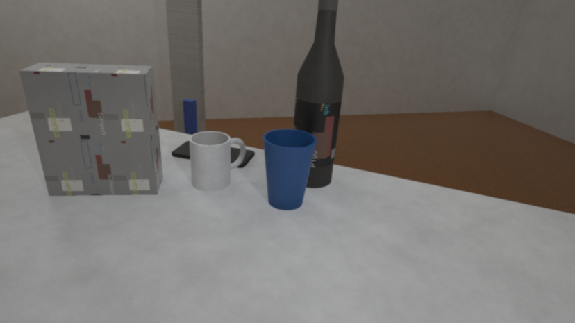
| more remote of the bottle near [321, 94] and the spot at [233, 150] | the spot at [233, 150] |
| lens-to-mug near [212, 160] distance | 59.0 centimeters |
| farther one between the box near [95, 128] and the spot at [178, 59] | the spot at [178, 59] |
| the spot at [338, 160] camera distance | 264.9 centimeters |
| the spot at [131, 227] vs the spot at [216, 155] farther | the spot at [216, 155] |
